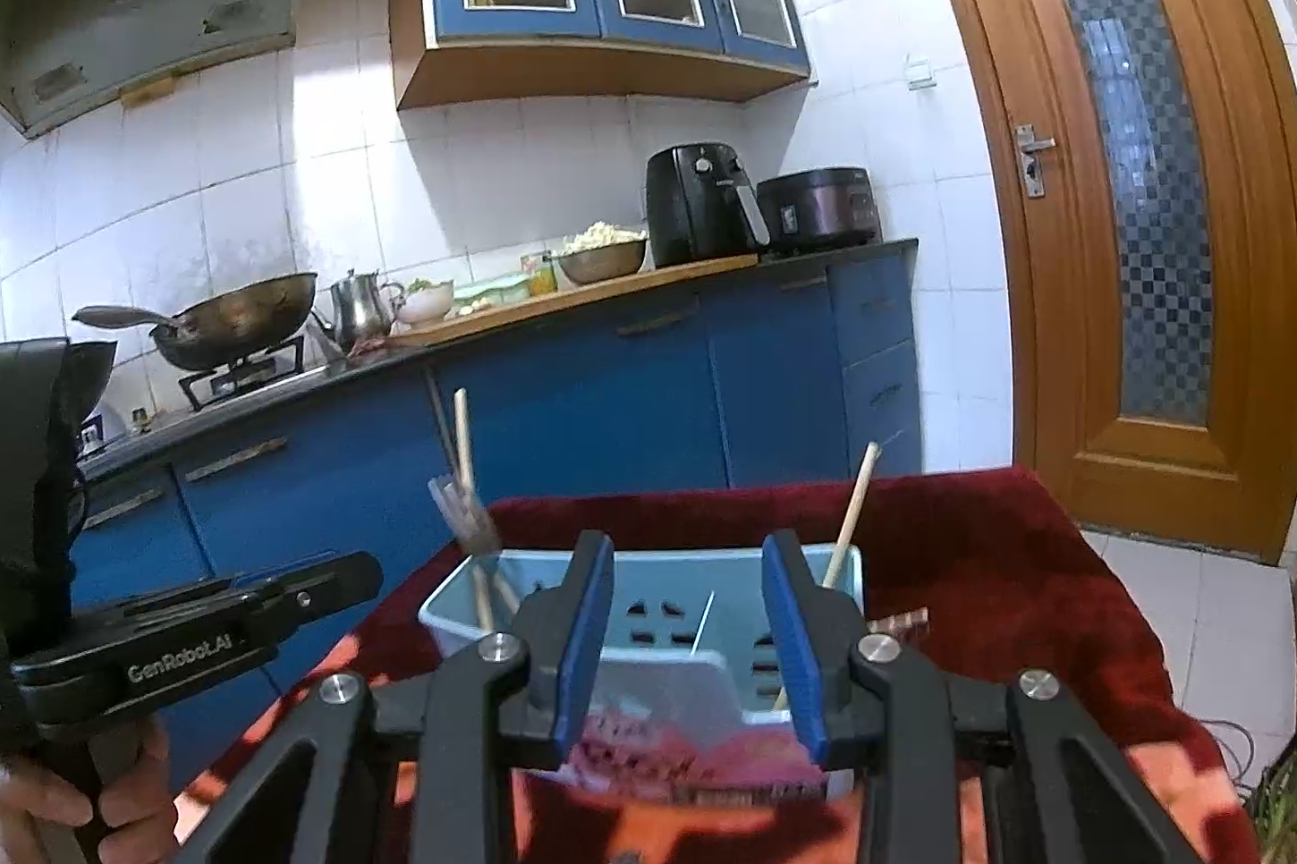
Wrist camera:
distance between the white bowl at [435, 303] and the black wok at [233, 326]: 35.9cm.
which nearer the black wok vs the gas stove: The black wok.
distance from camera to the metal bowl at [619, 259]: 104.6cm.
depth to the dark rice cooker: 127.2cm.
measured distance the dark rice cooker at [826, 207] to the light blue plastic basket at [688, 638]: 123.8cm.
